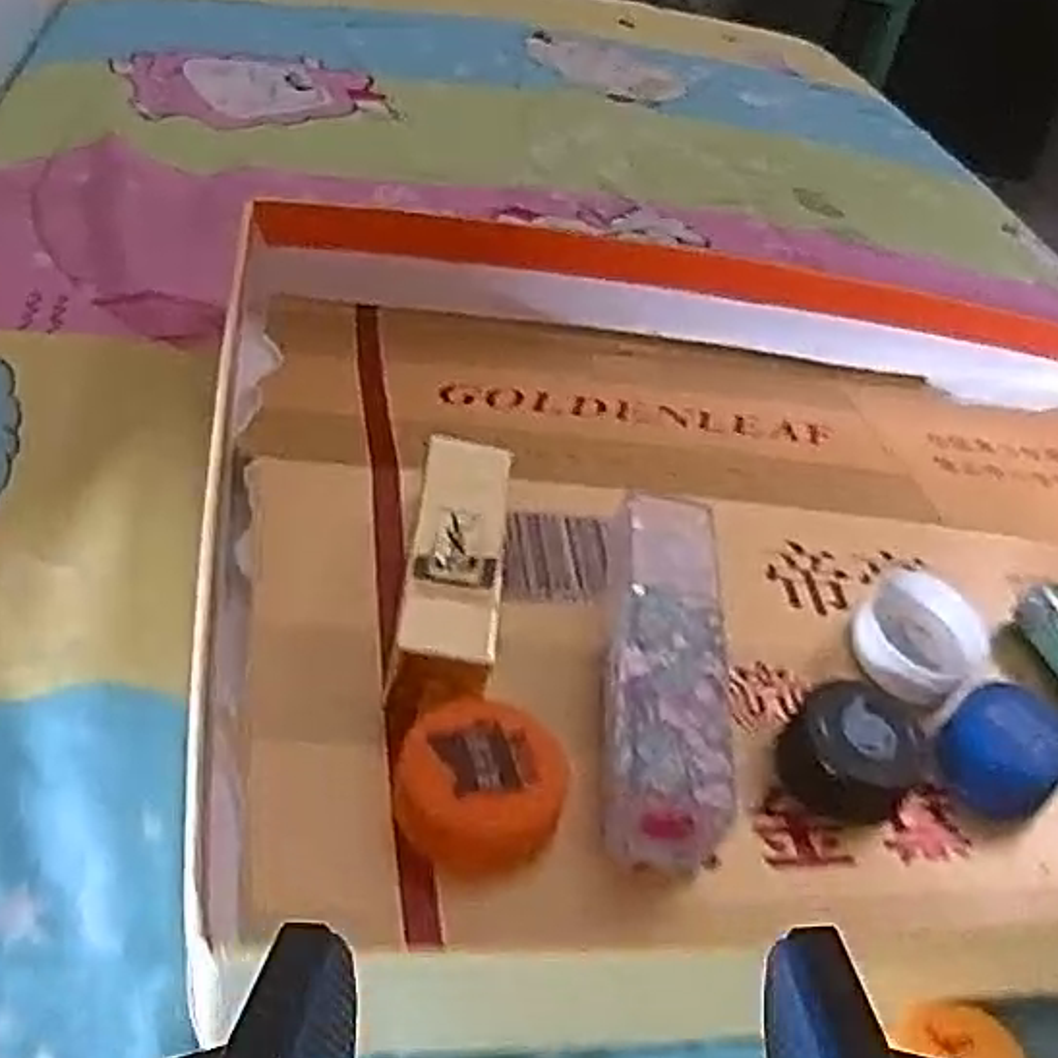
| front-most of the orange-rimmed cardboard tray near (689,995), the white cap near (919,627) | orange-rimmed cardboard tray |
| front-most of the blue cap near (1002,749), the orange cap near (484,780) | orange cap |
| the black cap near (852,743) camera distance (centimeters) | 23 |
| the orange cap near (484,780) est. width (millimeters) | 30 |
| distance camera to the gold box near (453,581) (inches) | 9 |
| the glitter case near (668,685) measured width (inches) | 1 |
